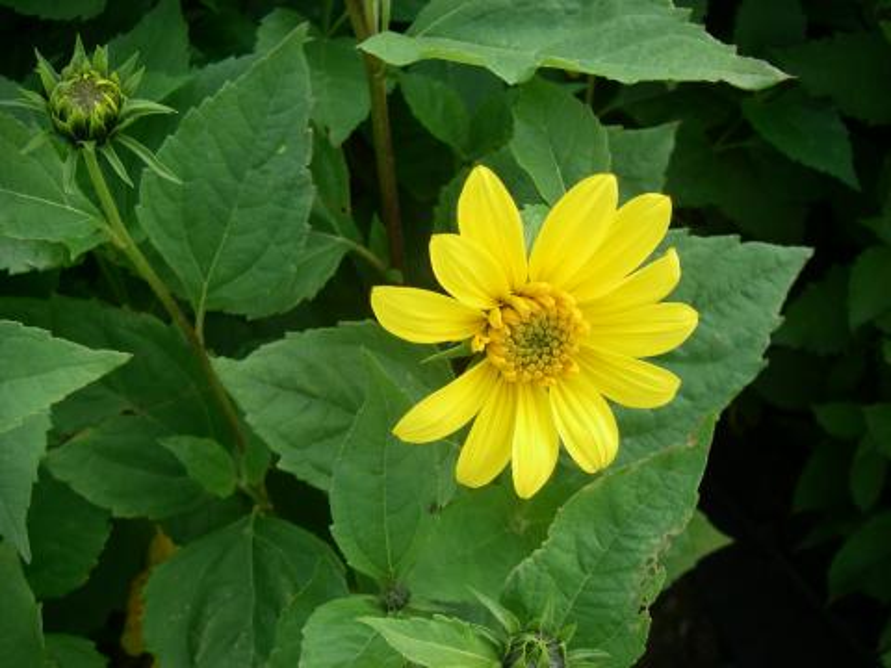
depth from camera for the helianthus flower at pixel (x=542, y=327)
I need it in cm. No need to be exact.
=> Approx. 37 cm
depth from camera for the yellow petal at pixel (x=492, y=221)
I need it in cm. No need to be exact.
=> Approx. 35 cm
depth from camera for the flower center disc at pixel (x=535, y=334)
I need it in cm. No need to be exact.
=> Approx. 37 cm
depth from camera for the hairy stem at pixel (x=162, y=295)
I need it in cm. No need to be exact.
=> Approx. 41 cm
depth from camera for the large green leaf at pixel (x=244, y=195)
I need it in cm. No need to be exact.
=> Approx. 41 cm
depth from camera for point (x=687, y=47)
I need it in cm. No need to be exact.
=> Approx. 40 cm
